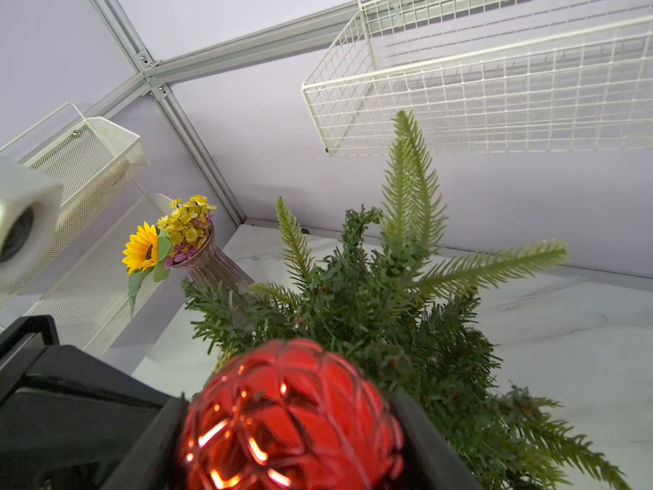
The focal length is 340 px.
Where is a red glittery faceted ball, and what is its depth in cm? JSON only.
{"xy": [290, 440], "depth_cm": 6.6}
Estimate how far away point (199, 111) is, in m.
0.720
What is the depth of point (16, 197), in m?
0.095
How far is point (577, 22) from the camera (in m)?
0.316
